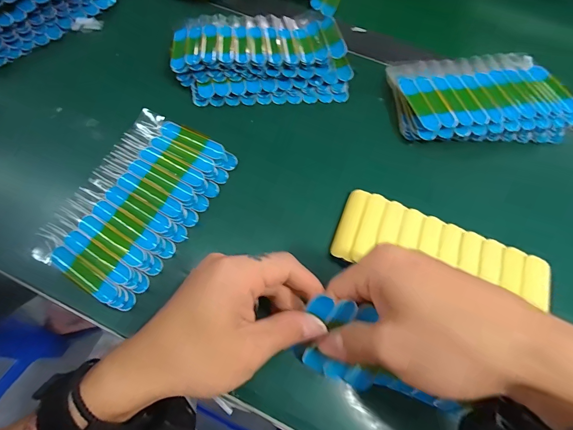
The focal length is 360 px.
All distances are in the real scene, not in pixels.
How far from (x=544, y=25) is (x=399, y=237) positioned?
1313 millimetres

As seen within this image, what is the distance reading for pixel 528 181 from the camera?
0.356 m

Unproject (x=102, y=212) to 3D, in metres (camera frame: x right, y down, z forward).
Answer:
(-0.148, -0.003, 0.266)

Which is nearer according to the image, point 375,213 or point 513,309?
point 513,309

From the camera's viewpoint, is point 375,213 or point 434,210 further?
point 434,210

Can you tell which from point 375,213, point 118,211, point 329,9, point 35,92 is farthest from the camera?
point 329,9

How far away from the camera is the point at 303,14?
40.1 centimetres

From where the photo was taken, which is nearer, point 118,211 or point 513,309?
point 513,309

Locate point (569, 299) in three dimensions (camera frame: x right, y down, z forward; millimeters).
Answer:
(223, 65, 331)

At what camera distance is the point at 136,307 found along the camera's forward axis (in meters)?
0.257

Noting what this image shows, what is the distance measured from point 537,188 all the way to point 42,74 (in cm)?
49.7

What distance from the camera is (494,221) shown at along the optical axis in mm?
369

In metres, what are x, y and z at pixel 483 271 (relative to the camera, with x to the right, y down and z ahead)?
(0.145, 0.041, 0.298)

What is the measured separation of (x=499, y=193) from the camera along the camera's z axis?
368 mm

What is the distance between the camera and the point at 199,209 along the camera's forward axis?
28.9 cm

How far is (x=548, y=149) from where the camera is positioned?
0.366 meters

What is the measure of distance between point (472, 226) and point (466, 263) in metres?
0.095

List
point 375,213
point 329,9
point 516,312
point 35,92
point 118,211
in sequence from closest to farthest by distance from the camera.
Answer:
1. point 516,312
2. point 118,211
3. point 375,213
4. point 35,92
5. point 329,9

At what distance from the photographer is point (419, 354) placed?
185 millimetres

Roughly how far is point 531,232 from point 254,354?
28.1 cm

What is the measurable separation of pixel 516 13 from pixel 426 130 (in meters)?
1.235

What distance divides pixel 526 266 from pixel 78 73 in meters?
0.471

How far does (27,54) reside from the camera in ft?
1.057
